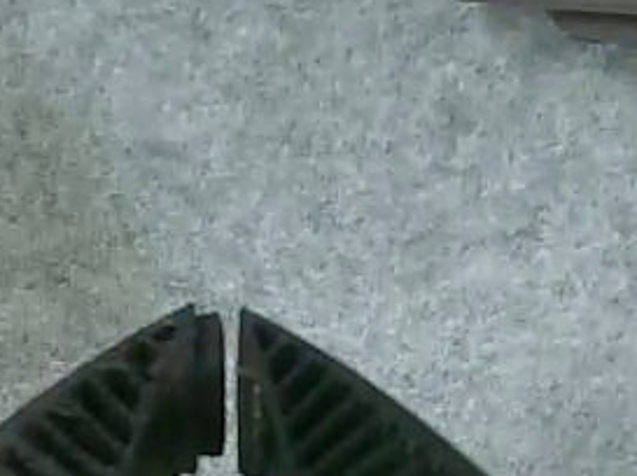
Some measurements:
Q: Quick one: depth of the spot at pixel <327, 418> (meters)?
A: 0.112
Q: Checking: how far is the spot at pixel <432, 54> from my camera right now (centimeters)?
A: 20.6
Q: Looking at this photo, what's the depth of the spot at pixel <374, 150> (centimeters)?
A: 21.3
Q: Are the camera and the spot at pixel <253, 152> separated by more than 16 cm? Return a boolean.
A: true
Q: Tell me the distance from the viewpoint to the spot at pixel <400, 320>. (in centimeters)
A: 22.8
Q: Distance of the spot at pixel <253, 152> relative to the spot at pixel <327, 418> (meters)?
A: 0.108
